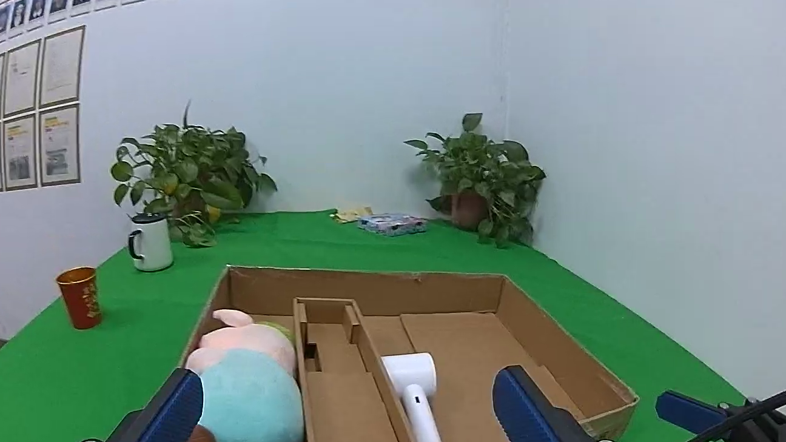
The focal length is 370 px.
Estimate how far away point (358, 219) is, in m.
1.151
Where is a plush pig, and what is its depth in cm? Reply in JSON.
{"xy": [247, 388], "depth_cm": 25.2}
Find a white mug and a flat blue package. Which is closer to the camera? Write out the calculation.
White mug: at (151, 243), depth ≈ 69.2 cm
Flat blue package: at (391, 223), depth ≈ 108.1 cm
Comparison: 69.2 < 108.1
Answer: white mug
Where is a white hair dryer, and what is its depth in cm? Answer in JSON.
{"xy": [415, 401], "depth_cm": 33.3}
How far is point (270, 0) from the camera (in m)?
1.041
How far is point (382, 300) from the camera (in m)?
0.570
